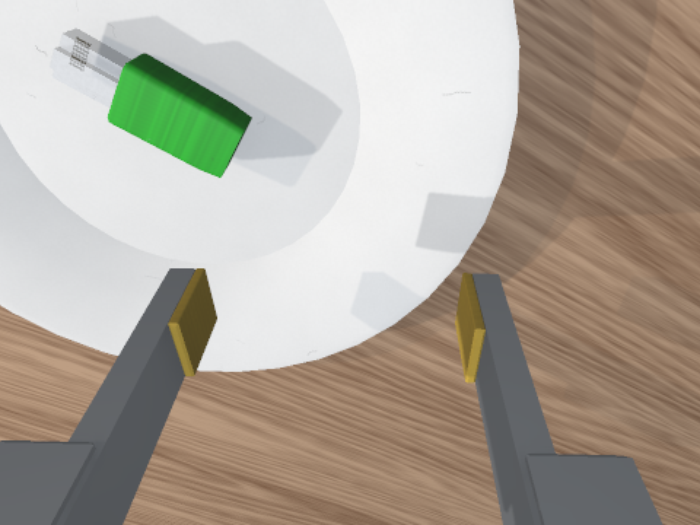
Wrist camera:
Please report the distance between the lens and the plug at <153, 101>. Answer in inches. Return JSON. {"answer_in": 4.7}
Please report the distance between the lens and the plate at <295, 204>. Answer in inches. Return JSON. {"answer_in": 5.8}
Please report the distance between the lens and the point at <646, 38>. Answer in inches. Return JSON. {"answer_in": 4.7}
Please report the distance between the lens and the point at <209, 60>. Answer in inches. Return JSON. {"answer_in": 4.9}
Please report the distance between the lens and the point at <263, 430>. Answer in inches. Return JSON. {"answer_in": 8.8}
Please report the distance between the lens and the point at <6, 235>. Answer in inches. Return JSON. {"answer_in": 5.9}
